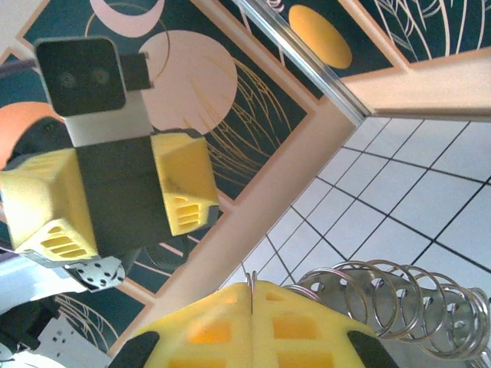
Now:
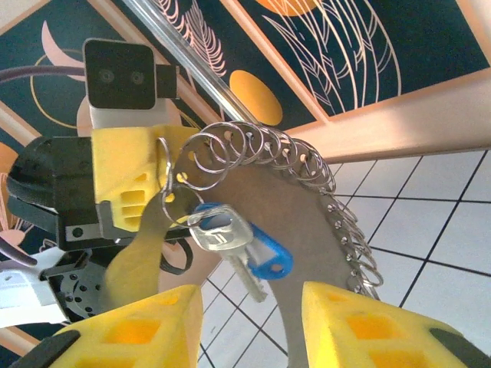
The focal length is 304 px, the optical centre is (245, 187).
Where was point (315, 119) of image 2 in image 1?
[392, 65]
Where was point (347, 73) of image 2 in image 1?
[438, 11]
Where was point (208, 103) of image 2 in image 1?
[266, 47]
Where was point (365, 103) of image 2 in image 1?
[461, 49]
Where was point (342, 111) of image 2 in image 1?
[428, 58]
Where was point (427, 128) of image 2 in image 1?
out of view
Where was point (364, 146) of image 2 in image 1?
[455, 100]
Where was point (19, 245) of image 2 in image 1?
hidden
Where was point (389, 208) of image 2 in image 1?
[473, 195]
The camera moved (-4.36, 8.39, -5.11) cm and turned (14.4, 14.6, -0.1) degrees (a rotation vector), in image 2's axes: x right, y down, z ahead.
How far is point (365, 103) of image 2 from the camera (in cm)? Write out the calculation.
Match in image 1: (461, 49)
Lens distortion: small
Corrected for the turn = (461, 49) rotated by (-14.4, -14.6, 0.1) degrees = (350, 145)
Disparity in y = 145 − 103 = 42 px
Pixels from centre = 145 − 187 = -42 px
Depth = (focal length × move down − pixels from centre × move ahead) ÷ disparity = (304 × 8.39 − (-42) × (-5.11)) ÷ 42 = (2550.56 − 214.62) ÷ 42 = 2335.94 ÷ 42 = 55.6 cm
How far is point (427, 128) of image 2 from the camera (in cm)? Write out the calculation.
Match in image 1: out of view, so can't triangulate
Depth by eye ≈ 51.3 cm
